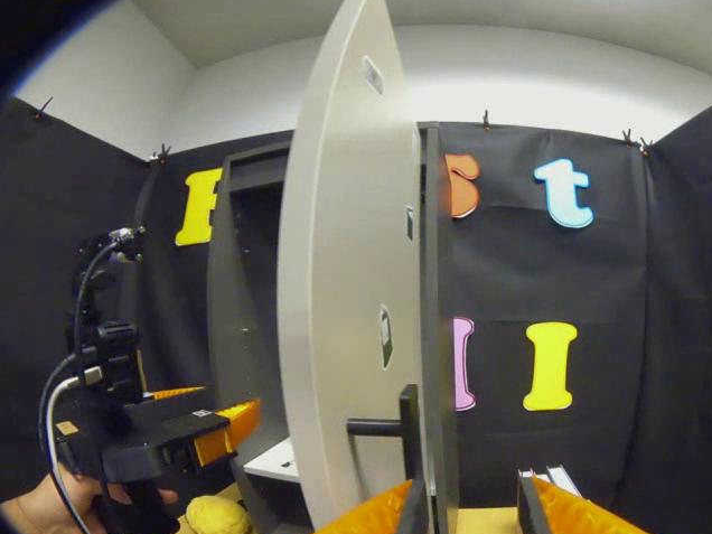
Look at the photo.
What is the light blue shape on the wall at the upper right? It is a cut-out of the lowercase letter t.
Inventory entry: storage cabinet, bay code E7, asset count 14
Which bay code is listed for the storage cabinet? E7
Answer this for the image: the spot at (x=483, y=478) closer to the camera than the dark handle near (x=390, y=428)? Return a boolean. false
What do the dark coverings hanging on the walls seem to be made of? Black fabric
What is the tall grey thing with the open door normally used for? It is normally used for storing things.
